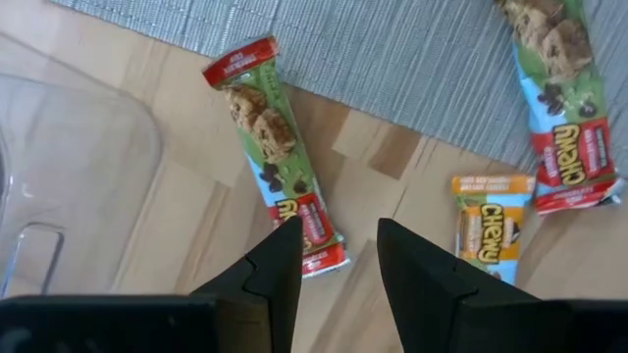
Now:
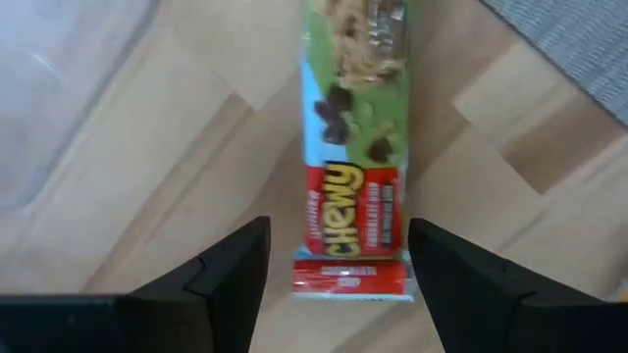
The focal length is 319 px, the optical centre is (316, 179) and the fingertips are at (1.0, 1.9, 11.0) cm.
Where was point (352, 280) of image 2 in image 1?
[316, 263]
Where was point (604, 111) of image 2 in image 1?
[407, 128]
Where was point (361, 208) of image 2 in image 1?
[303, 220]
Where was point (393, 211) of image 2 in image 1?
[319, 216]
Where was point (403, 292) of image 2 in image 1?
[345, 259]
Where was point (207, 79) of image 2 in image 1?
[200, 180]
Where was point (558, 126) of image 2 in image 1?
[389, 143]
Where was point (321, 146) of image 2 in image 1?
[271, 195]
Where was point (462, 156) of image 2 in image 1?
[349, 174]
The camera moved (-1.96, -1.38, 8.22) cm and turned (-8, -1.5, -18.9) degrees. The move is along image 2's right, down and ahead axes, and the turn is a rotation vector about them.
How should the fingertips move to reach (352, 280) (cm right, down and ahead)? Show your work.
Match in image 1: (316, 263)
Lens distortion: small
With the camera's turn undone = (316, 263) rotated by (8, 1.5, 18.9) degrees = (305, 214)
Shift in y = 214 - 280 = -66 px
Pixels from centre = 214 - 179 = 35 px
Depth = (focal length × move down - pixels from centre × move ahead) / shift = (319 × (-1.38) - 35 × 8.22) / (-66) = (-440.22 - 287.7) / (-66) = -727.92 / (-66) = 11.0 cm
Right of the camera = (x - centre x) × depth / focal length = (352 - 316) × 11.0 / 319 = 1.2 cm
Down from the camera = (y - centre y) × depth / focal length = (280 - 179) × 11.0 / 319 = 3.5 cm
Offset = (right, down, depth) - fingertips = (1.2, 3.5, 11.0) - (1.0, 1.9, 11.0) = (0.2, 1.6, 0.0) cm
Between the fingers? maybe
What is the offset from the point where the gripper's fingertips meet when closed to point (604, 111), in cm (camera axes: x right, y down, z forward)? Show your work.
Match in image 1: (407, 128)
Lens distortion: small
With the camera's turn undone = (407, 128) rotated by (8, 1.5, 18.9) degrees = (438, 116)
Shift in x = 438 - 604 = -166 px
Pixels from centre = 438 - 316 = 122 px
Depth = (focal length × move right - pixels from centre × move ahead) / shift = (319 × (-1.96) - 122 × 8.22) / (-166) = (-625.24 - 1002.84) / (-166) = -1628.08 / (-166) = 9.8 cm
Right of the camera ≈ 9.0 cm
Down from the camera ≈ -2.1 cm
Offset = (right, down, depth) - fingertips = (9.0, -2.1, 9.8) - (1.0, 1.9, 11.0) = (8.0, -4.0, -1.2) cm
Between the fingers? no
